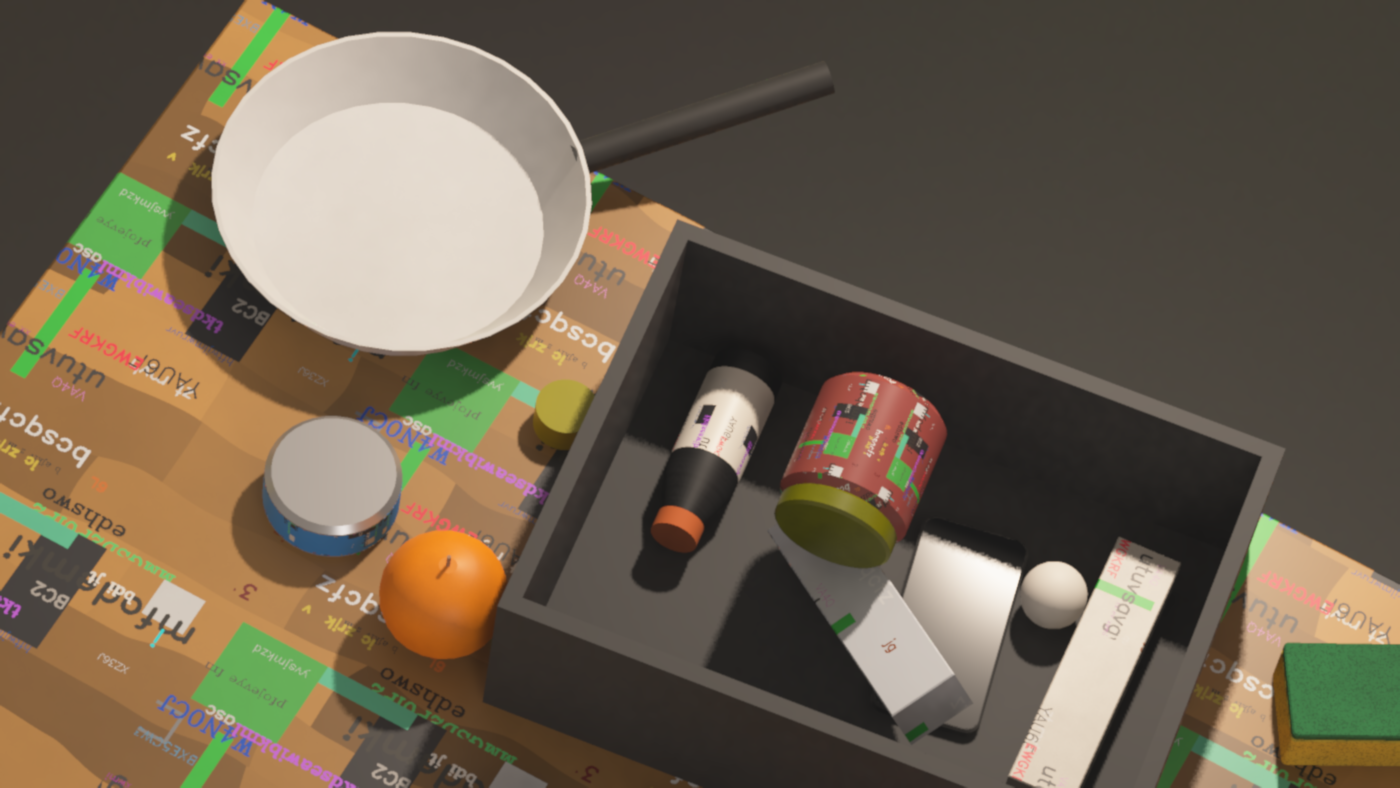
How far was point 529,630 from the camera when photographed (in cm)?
358.5

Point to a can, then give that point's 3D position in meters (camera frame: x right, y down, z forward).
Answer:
(332, 486), at (-0.225, 0.057, 3.705)

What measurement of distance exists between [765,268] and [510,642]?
0.970ft

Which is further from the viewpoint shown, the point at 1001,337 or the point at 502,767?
the point at 1001,337

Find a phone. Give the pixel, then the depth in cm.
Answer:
(964, 605), 373.5 cm

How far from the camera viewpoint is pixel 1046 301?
15.651 feet

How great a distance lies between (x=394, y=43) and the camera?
3.873 metres

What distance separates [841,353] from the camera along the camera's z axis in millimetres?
3764

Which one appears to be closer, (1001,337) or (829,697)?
(829,697)

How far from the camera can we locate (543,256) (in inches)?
151.17

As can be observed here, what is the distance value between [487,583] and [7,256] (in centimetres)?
114.5

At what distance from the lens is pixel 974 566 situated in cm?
375.1

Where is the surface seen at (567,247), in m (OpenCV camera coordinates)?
(-0.084, -0.093, 3.814)

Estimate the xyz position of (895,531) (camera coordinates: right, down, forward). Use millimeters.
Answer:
(118, 83, 3644)

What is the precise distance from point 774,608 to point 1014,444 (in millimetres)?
187

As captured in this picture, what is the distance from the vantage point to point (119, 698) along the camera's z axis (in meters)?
3.653

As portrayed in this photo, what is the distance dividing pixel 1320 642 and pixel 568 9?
4.256 feet

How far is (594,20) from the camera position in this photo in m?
4.865
